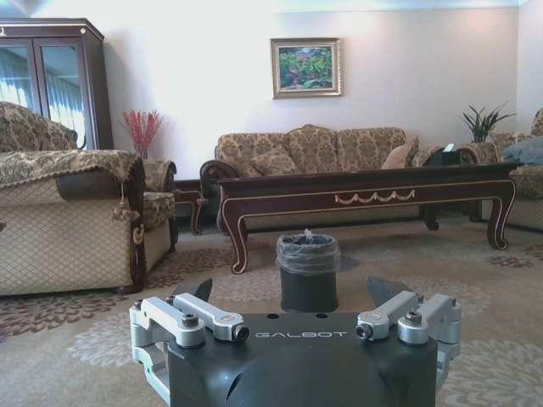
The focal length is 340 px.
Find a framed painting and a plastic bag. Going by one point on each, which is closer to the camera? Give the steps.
Framed painting: at (306, 64), depth ≈ 371.9 cm
Plastic bag: at (308, 253), depth ≈ 119.0 cm
Comparison: 119.0 < 371.9
Closer to the camera: plastic bag
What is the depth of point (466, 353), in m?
0.872
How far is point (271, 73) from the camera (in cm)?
370.1
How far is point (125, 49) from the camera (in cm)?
354.3
